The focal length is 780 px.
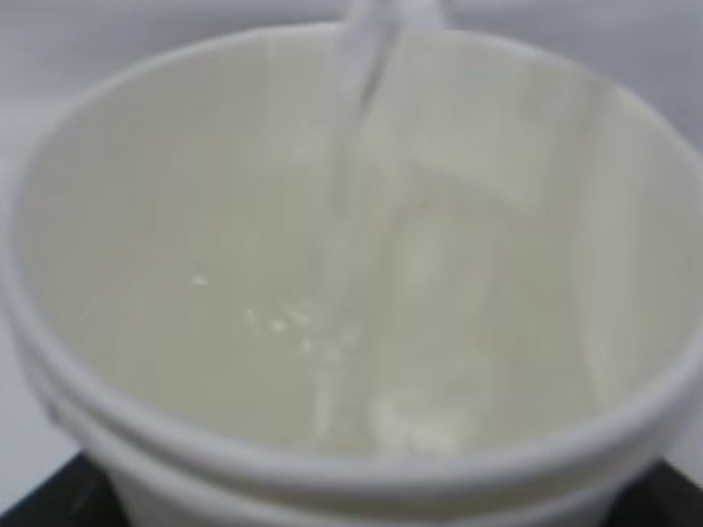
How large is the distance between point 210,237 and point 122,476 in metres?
0.036

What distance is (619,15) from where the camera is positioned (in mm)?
354

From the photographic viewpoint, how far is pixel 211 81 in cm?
10.4

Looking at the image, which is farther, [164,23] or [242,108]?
[164,23]

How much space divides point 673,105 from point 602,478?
9.65 inches

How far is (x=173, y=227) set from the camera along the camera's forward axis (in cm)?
10.9

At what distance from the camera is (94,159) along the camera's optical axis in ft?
0.316

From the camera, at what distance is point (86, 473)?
3.65 inches

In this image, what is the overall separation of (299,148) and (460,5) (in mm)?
268

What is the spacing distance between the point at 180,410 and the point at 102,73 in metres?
0.222

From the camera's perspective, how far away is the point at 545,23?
0.347m

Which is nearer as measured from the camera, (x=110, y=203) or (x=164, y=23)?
(x=110, y=203)

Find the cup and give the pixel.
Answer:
(361,405)

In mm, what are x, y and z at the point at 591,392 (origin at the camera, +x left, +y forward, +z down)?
(-33, 107, 18)

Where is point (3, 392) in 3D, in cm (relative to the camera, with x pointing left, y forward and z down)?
(8.9, 20.1, 3.3)

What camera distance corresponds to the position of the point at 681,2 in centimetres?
36.2

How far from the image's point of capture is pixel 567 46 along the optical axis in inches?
13.08

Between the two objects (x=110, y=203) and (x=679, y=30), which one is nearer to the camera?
(x=110, y=203)
